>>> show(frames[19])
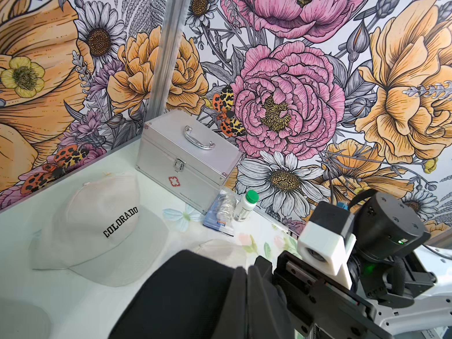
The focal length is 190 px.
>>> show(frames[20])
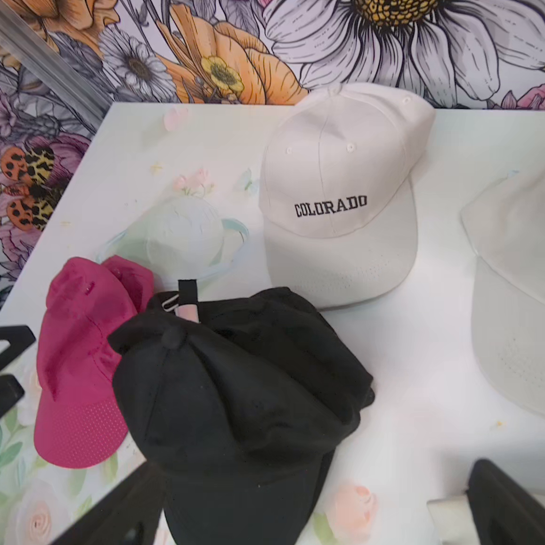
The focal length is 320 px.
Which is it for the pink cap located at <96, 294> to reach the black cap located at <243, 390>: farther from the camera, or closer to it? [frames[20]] Closer
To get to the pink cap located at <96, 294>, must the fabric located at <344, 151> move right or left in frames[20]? Left
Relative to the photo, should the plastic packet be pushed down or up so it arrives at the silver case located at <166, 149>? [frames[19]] Up
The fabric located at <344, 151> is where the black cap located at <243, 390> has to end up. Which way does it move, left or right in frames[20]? Right
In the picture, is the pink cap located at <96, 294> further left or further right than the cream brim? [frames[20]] Left
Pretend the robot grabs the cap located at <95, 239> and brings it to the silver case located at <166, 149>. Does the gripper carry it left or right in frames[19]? Right
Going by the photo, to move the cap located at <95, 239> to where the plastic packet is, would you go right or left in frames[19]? Right
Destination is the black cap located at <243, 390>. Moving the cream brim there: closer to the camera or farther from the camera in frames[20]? Closer
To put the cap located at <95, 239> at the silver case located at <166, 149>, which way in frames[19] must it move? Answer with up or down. Up
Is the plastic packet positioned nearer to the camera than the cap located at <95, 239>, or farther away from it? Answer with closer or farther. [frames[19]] Farther
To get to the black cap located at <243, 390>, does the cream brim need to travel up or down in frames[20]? Down
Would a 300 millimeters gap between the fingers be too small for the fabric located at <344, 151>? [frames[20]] No
